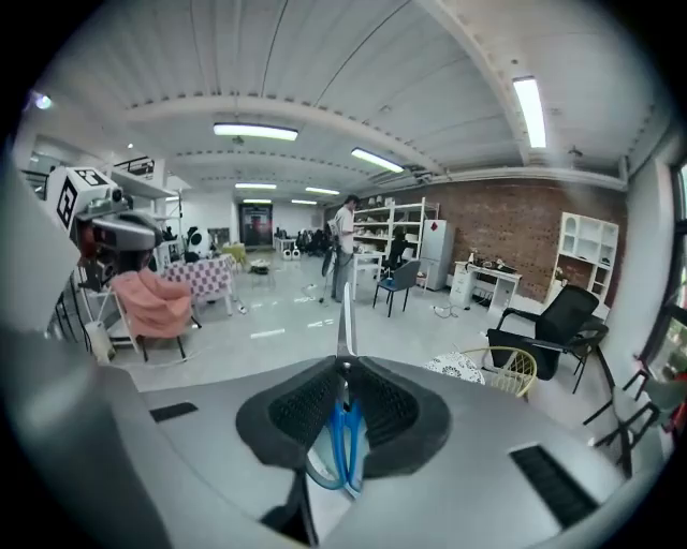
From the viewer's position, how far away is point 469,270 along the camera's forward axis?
268.9 centimetres

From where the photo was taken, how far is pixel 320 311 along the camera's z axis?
2419 mm

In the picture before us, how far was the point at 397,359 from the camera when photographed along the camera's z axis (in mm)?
1496

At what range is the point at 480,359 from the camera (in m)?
1.383

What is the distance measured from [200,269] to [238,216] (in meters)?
4.986

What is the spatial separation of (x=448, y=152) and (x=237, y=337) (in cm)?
480.4

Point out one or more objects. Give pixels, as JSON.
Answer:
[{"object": "blue-handled scissors", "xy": [344, 445]}]

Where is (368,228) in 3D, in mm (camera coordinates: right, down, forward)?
(838, -1736, 5729)

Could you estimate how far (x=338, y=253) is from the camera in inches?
101.27

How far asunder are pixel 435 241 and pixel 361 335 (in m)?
2.738

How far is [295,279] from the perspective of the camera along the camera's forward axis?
12.597 ft

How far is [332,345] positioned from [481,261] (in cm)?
313.6

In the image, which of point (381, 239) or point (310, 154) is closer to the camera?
point (310, 154)

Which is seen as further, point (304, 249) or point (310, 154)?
point (304, 249)

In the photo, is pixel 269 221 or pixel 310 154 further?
pixel 269 221

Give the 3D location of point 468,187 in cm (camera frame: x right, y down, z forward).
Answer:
(280.5, -205.0, 290.6)

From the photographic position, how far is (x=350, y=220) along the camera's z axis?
7.835ft

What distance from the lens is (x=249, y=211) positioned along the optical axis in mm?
5427
